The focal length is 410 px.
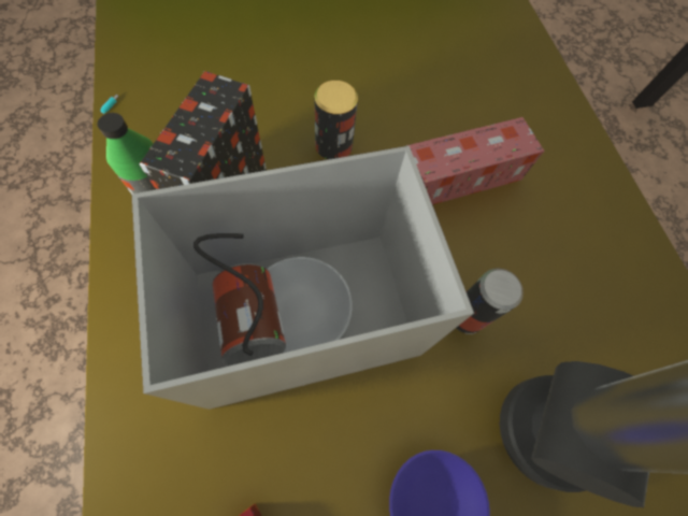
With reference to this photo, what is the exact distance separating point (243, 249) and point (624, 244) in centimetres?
61.8

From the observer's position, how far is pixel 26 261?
123.6cm

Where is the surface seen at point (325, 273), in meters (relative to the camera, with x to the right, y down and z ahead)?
(-0.027, 0.023, 0.594)

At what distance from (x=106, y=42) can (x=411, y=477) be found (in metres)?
0.934

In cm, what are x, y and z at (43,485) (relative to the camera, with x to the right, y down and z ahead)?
(-74.4, 56.3, 100.8)

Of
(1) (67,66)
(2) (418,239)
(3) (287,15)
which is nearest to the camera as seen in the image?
(2) (418,239)

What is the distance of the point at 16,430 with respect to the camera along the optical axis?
3.456 feet

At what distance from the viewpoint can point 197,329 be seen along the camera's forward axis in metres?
0.546

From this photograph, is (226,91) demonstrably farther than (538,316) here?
No

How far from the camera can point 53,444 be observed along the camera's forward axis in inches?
41.15

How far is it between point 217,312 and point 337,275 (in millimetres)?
175

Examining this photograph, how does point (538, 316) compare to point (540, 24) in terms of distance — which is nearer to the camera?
point (538, 316)

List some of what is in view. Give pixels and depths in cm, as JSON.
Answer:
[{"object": "can", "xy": [243, 314], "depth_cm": 46.2}, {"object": "box", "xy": [476, 159], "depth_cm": 63.1}]

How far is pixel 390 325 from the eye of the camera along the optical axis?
1.963ft

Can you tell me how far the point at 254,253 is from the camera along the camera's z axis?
0.596 metres

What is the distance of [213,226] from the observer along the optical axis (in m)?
0.501

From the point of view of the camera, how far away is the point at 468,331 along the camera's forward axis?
23.12 inches

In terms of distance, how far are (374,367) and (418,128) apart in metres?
0.443
